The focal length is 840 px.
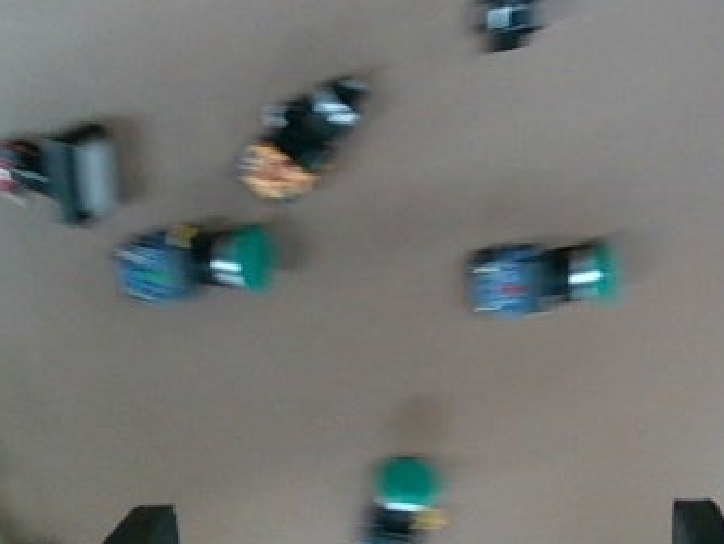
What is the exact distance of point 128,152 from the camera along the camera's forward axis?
49.1 cm

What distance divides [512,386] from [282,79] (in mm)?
238

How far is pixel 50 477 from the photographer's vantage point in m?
0.60

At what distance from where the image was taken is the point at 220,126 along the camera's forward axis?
47.9cm

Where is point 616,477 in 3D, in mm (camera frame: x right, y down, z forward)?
(172, 139, 559)

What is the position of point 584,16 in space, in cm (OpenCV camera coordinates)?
(11.8, -13.7, 43.0)

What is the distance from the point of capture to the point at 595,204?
47.6cm

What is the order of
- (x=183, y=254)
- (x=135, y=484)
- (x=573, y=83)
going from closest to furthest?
(x=573, y=83), (x=183, y=254), (x=135, y=484)

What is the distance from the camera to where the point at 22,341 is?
55.3 cm

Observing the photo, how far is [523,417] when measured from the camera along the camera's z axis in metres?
0.54

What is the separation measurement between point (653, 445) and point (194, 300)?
1.016ft

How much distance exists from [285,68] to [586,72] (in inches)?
6.48

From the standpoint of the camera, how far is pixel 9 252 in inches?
20.76

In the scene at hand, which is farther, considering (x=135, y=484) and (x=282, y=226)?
(x=135, y=484)

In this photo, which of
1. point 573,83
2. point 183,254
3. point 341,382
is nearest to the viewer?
point 573,83

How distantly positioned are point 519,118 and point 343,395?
21.2 cm

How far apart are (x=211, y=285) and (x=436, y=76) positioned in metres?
0.18

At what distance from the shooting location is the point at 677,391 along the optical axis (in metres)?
0.53

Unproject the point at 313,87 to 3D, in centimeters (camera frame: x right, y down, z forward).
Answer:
(-2.6, -10.1, 46.2)

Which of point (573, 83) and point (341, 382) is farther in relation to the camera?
point (341, 382)

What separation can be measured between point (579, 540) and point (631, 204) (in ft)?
0.83

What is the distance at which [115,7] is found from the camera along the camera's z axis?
45.6 cm

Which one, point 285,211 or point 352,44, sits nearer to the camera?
point 352,44
